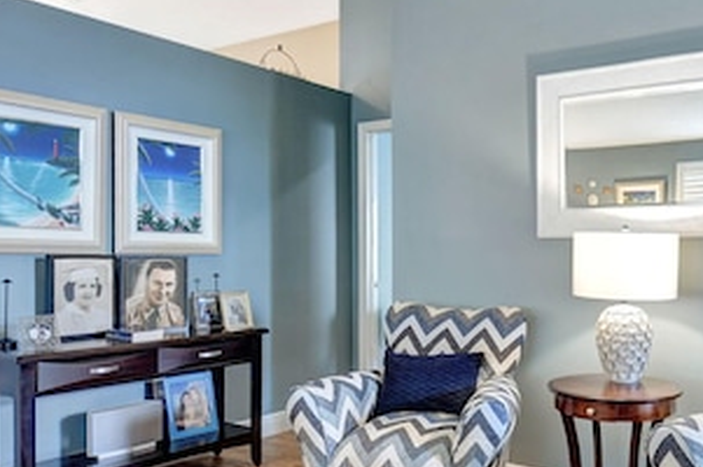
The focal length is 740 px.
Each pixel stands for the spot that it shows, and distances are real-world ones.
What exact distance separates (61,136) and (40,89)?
8.5 inches

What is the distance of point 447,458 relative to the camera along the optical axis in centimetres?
259

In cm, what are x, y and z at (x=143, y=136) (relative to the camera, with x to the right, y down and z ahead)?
(-103, -48, 421)

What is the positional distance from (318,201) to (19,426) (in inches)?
94.9

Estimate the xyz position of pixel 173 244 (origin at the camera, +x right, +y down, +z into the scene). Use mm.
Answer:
(-923, 78, 4321)

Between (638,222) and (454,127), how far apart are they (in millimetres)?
1099

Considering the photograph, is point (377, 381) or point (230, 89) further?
point (230, 89)

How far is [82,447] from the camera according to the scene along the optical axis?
391cm

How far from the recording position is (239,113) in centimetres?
471

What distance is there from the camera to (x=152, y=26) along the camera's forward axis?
7485 millimetres

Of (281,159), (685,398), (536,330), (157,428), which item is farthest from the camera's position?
(281,159)

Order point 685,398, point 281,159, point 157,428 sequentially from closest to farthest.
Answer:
point 685,398, point 157,428, point 281,159

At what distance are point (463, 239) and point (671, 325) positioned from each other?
1.13 metres

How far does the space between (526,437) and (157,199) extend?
2.31 meters

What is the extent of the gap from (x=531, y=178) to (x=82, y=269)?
2166mm

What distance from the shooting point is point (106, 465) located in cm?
361

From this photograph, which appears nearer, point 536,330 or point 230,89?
point 536,330

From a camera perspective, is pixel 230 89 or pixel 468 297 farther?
pixel 230 89

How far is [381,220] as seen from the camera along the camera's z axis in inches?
208

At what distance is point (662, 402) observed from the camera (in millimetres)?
2395

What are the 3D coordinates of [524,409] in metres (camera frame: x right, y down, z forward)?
(0.81, 0.83, 3.35)

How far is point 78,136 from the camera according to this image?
13.0 ft

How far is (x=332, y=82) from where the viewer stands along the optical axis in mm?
7075
